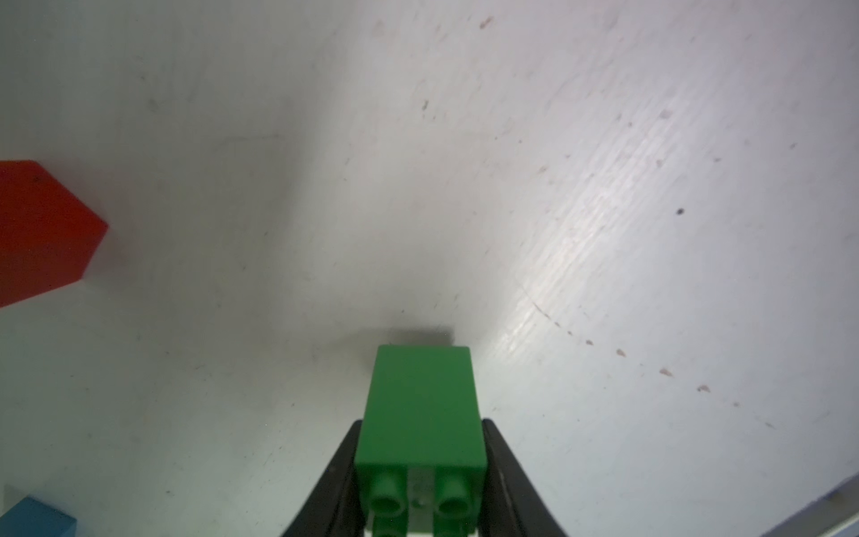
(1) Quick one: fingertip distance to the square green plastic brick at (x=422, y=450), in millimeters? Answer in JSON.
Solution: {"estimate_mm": 22}
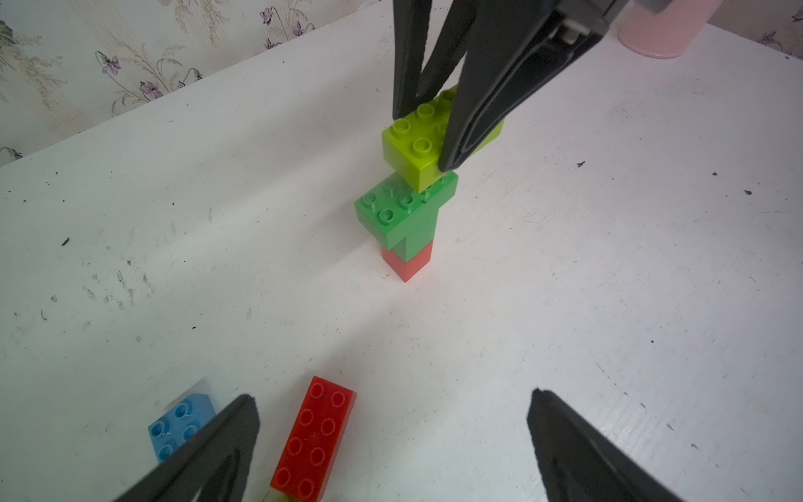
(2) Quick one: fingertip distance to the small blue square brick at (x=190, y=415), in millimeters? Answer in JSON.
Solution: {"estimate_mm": 184}
